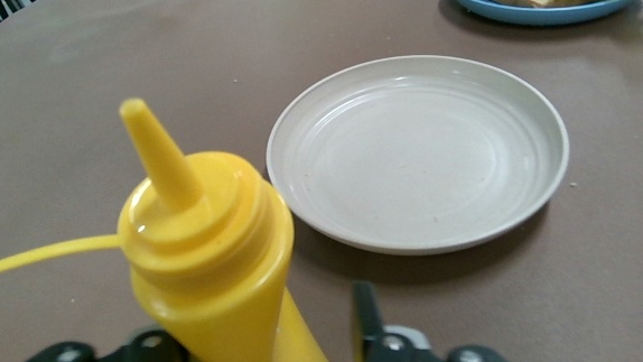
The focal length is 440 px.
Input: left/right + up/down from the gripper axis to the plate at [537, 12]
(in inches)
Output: right by 8.5 in; up by 6.1 in
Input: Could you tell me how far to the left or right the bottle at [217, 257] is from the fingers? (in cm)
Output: left by 1.0 cm
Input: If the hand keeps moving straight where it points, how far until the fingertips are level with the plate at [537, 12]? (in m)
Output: 0.248 m
